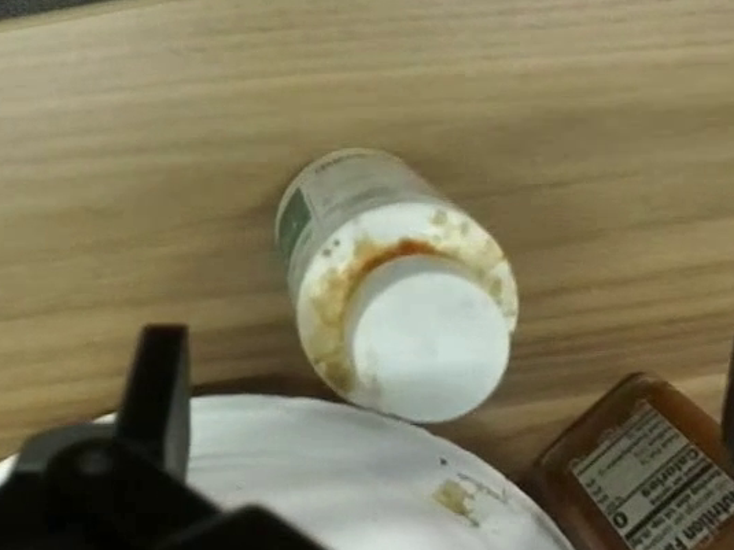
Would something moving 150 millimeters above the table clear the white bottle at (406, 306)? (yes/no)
Yes.

